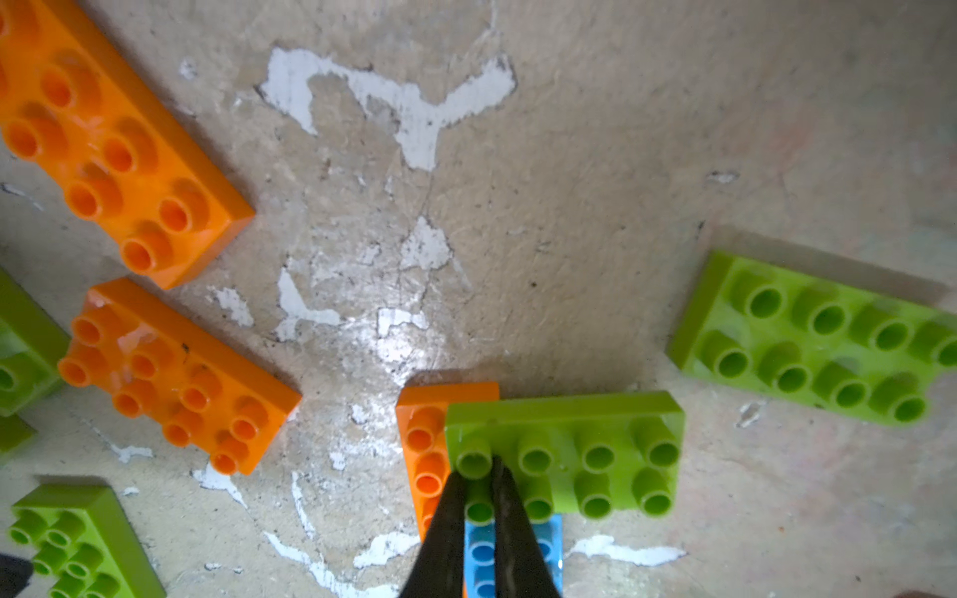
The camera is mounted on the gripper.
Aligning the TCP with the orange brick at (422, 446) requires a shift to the left.
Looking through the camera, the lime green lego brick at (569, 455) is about 9 centimetres away.
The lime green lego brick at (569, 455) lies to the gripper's right.
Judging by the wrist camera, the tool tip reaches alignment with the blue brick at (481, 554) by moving down.
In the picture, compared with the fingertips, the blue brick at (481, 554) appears lower.
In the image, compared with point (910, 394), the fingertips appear lower.
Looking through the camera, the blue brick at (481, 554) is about 10 centimetres away.
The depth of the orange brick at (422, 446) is 10 centimetres.
